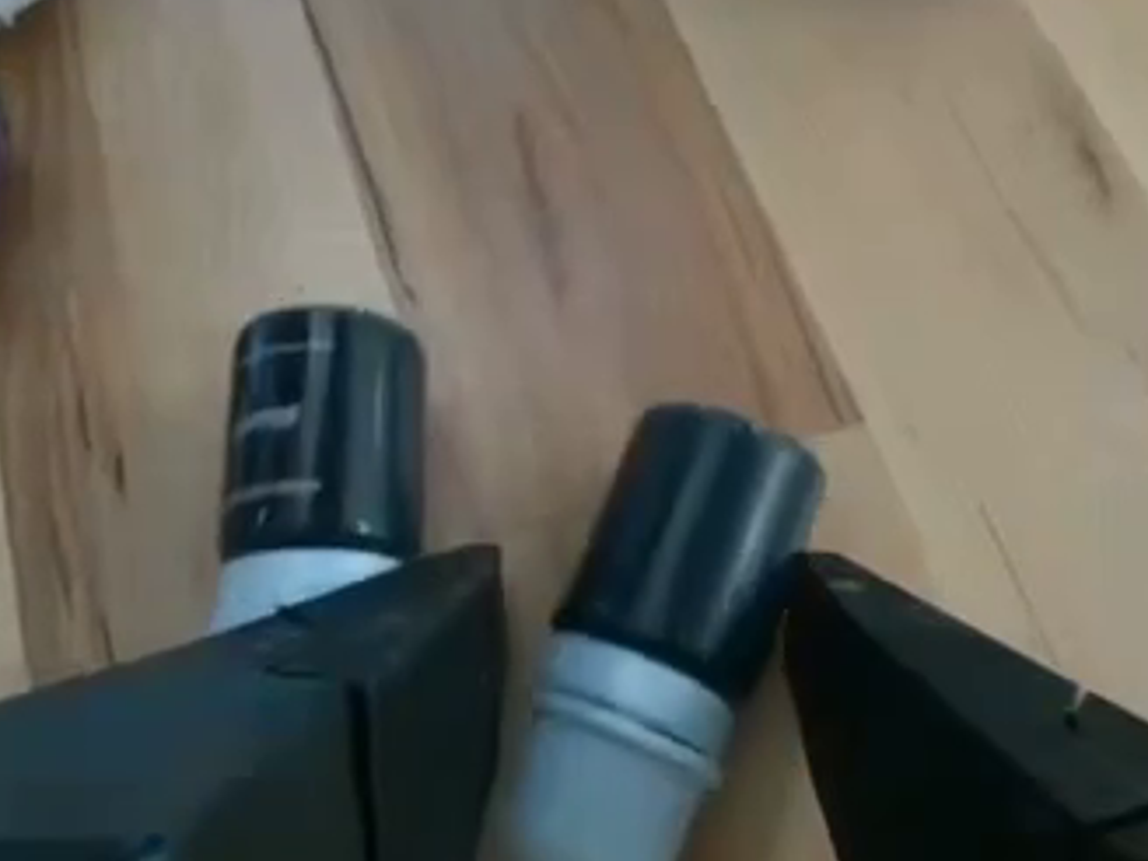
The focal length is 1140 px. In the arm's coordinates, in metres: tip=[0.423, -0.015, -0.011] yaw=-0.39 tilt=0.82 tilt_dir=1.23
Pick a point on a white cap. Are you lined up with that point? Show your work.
White cap: pixel (614, 775)
Where the gripper would land if lowered straight down: (662, 595)
Error right in the image ≈ -0.005 m
Error up in the image ≈ -0.018 m
Image right, in the arm's axes = (cos(yaw), sin(yaw)) = (cos(-0.39), sin(-0.39)) = (0.925, -0.380)
Image up, in the arm's axes = (-sin(yaw), cos(yaw)) = (0.380, 0.925)
Move = error right × image right + error up × image up = -0.005 × (0.925, -0.380) + (-0.018) × (0.380, 0.925) = (-0.011, -0.015) m
Target = tip + move = (0.423, -0.015) + (-0.011, -0.015) = (0.412, -0.030) m
Length of the move = √((-0.011)² + (-0.015)²) = 0.019 m
Lined up (within 0.02 m)? 0.019 < 0.02, so yes
